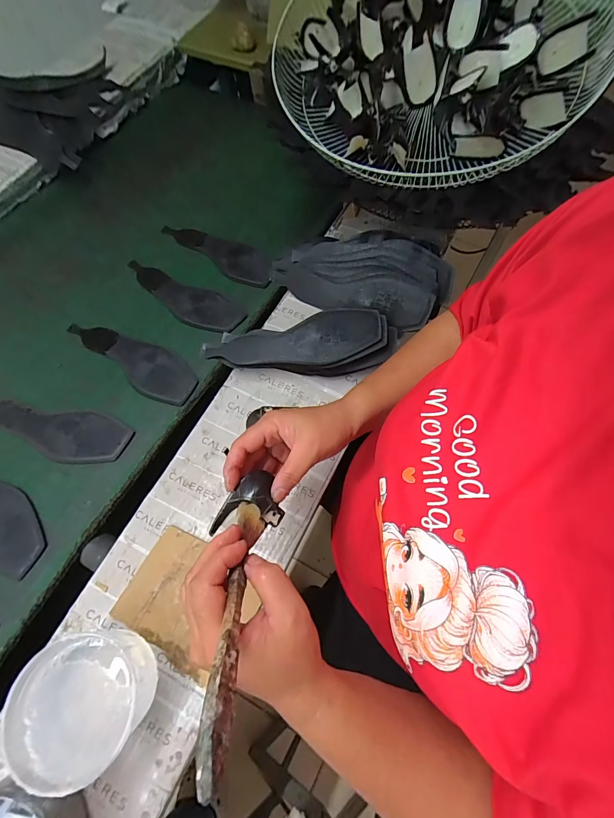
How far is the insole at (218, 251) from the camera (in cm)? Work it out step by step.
Opposite edges: (162, 232), (272, 265)
Actual size across the line of sight ≈ 20.6 cm
Size in pixels = sqrt((272 - 162)^2 + (265 - 232)^2) = 115 px
Focal length ≈ 360 px
Depth = focal length * actual size / size in pixels = 360 * 20.6 / 115 = 64.5 cm
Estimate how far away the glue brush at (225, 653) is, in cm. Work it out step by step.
Opposite edges: (252, 504), (200, 805)
Actual size across the line of sight ≈ 19.7 cm
Size in pixels = sqrt((252 - 200)^2 + (805 - 504)^2) = 305 px
Depth = focal length * actual size / size in pixels = 360 * 19.7 / 305 = 23.3 cm
